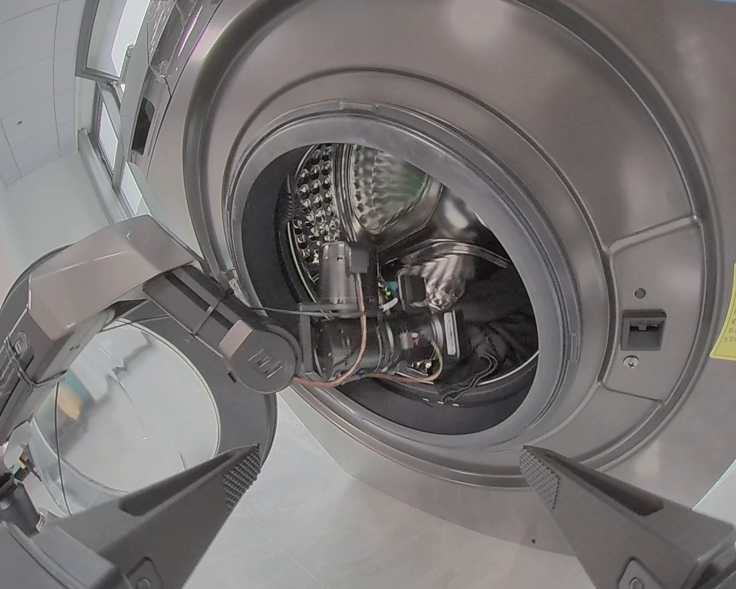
[request] Along the viewing direction, how far away is the point at (257, 81)? Roughly is fine.
[reply] 0.15 meters
[request] The point at (394, 141) is how far from the camera? Roughly is fine.
[reply] 0.12 meters
[request] what depth is the point at (257, 410) at
Roughly is fine.
[reply] 0.35 meters
[request] At what distance from the camera does the point at (167, 342) appear? Roughly is fine.
[reply] 0.29 meters
